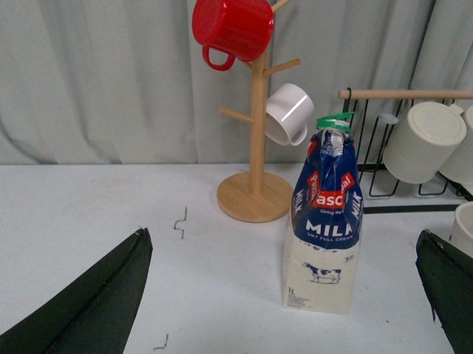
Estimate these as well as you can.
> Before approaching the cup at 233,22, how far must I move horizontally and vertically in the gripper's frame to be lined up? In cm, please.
2.4 cm left, 2.7 cm up
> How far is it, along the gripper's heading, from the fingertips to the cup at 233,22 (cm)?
29.6 cm
